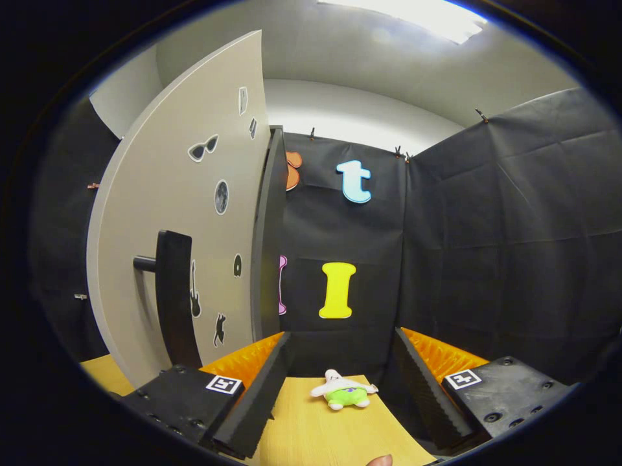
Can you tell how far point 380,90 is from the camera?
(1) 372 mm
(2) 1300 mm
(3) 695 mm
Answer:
2
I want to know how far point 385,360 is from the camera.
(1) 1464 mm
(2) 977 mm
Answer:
2
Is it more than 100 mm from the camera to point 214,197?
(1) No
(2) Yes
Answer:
2
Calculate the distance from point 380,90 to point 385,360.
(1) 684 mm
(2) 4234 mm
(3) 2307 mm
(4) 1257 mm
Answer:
3
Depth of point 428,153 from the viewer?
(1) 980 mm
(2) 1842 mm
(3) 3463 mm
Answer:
1
